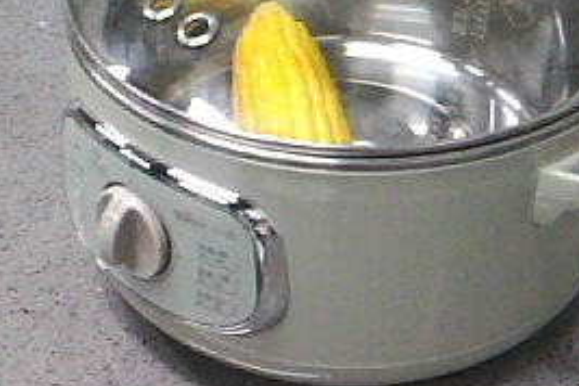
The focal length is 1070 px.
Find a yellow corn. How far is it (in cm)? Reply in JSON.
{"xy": [285, 85], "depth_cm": 46.3}
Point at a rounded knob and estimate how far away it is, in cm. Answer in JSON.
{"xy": [131, 233], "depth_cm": 41.2}
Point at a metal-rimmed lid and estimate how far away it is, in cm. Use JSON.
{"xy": [482, 27], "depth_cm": 48.9}
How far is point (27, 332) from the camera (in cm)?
49.5
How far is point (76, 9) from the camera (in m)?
0.435
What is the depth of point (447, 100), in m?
0.503
